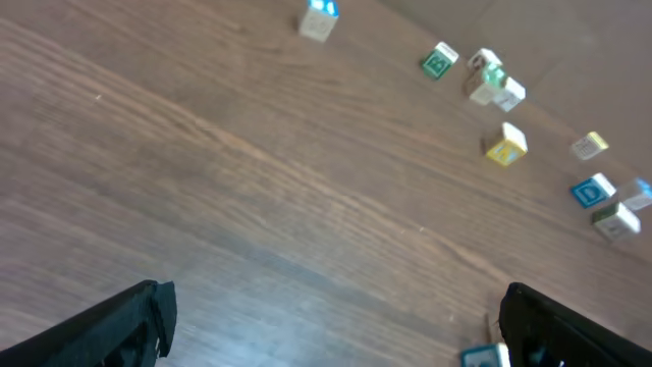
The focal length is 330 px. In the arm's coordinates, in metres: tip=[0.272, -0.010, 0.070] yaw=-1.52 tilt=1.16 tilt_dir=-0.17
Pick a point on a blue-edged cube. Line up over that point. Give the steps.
Blue-edged cube: at (596, 189)
Going straight down, the gripper lands at: (246, 352)
Offset right in the picture ≈ 0.393 m
Offset up in the picture ≈ 0.209 m
Picture right, in the arm's axes = (cos(yaw), sin(yaw)) = (cos(-1.52), sin(-1.52)) = (0.051, -0.999)
Picture up, in the arm's axes = (-sin(yaw), cos(yaw)) = (0.999, 0.051)
Move = offset right · picture right + offset up · picture up = 0.393 · (0.051, -0.999) + 0.209 · (0.999, 0.051) = (0.229, -0.382) m
New position = tip + move = (0.272, -0.010) + (0.229, -0.382) = (0.501, -0.392) m
Distance to move = √(0.229² + (-0.382)²) = 0.445 m
Lined up before the move (within 0.02 m)? 0.445 ≥ 0.02, so no
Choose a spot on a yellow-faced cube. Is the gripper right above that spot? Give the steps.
Yellow-faced cube: at (505, 144)
Going straight down, the gripper lands at: (246, 352)
Offset right in the picture ≈ 0.242 m
Offset up in the picture ≈ 0.220 m
Picture right, in the arm's axes = (cos(yaw), sin(yaw)) = (cos(-1.52), sin(-1.52)) = (0.051, -0.999)
Picture up, in the arm's axes = (-sin(yaw), cos(yaw)) = (0.999, 0.051)
Move = offset right · picture right + offset up · picture up = 0.242 · (0.051, -0.999) + 0.220 · (0.999, 0.051) = (0.232, -0.231) m
New position = tip + move = (0.272, -0.010) + (0.232, -0.231) = (0.504, -0.241) m
Distance to move = √(0.232² + (-0.231)²) = 0.327 m
Lined up (within 0.02 m)? 0.327 ≥ 0.02, so no
